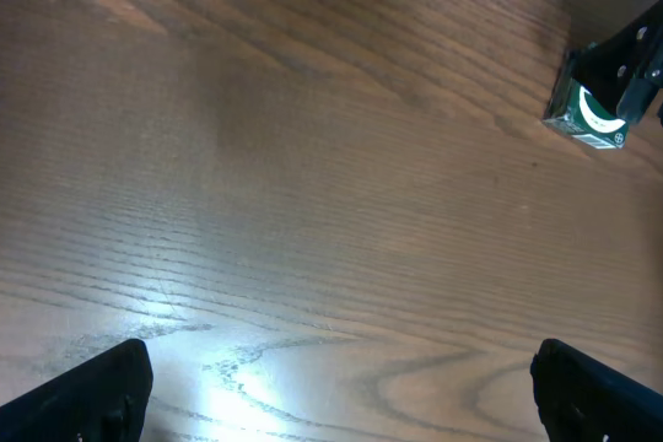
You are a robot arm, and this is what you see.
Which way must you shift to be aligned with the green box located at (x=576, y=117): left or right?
right

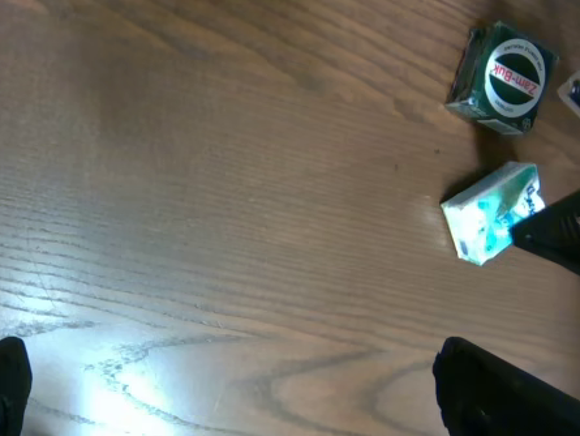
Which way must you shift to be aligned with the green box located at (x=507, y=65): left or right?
right

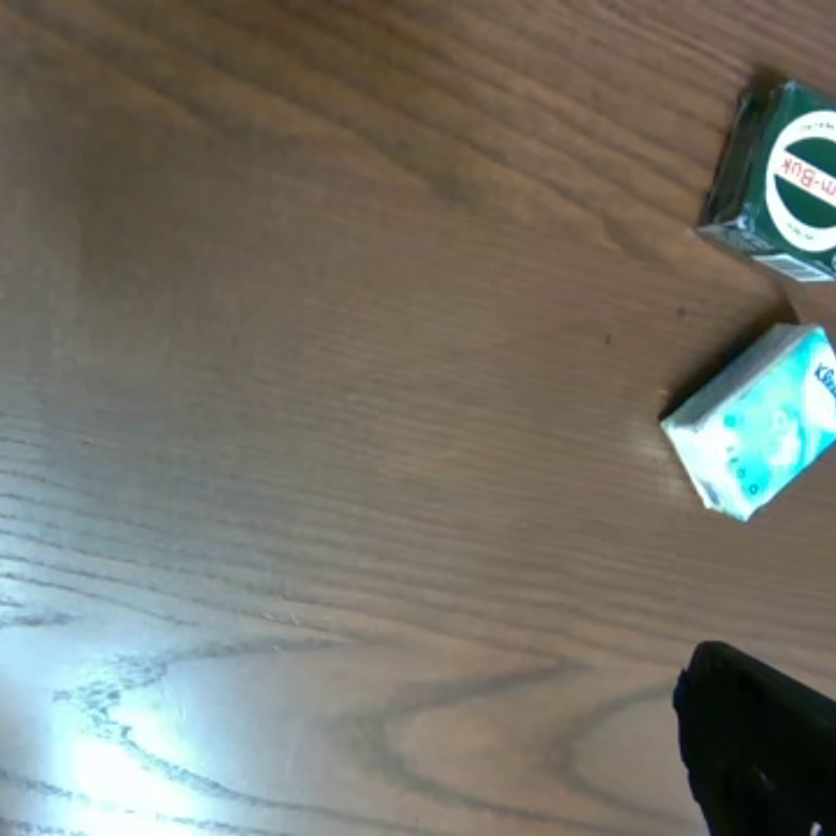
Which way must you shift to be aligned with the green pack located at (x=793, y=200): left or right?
right

